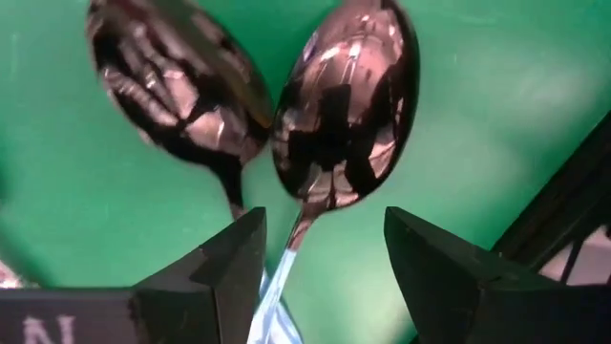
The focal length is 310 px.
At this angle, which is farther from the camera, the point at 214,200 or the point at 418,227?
the point at 214,200

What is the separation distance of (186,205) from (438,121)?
4.03 inches

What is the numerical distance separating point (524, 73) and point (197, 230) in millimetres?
137

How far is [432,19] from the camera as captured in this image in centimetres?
9.1

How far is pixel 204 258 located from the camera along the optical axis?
68mm

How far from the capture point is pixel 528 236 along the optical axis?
134 mm

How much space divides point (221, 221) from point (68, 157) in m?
0.060

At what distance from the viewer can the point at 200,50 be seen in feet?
0.262

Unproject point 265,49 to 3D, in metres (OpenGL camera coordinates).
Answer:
(-0.012, 0.037, -0.094)

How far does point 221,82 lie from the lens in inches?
3.32

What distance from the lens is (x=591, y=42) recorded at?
0.317ft

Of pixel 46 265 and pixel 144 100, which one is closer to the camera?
pixel 144 100

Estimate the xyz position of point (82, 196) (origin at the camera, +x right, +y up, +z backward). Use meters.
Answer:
(-0.087, -0.010, -0.121)

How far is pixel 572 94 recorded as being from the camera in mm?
106

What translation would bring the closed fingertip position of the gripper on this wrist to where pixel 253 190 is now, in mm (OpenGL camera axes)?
(-31, 11, -14)

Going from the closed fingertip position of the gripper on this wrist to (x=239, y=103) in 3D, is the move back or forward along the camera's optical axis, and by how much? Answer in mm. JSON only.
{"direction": "back", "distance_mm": 19}

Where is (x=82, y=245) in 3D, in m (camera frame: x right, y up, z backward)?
(-0.098, -0.032, -0.135)

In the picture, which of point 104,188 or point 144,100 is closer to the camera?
point 144,100

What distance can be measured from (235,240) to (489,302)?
56mm

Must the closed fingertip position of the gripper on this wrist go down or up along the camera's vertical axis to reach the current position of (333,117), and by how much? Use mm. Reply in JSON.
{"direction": "up", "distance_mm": 34}

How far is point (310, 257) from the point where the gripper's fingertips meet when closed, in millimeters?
44

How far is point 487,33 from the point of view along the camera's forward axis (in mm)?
94

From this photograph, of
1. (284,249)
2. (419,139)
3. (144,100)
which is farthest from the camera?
(284,249)

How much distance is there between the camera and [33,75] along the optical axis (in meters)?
0.094

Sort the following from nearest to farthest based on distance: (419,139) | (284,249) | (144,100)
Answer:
1. (144,100)
2. (419,139)
3. (284,249)

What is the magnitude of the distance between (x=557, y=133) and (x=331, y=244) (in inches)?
3.88
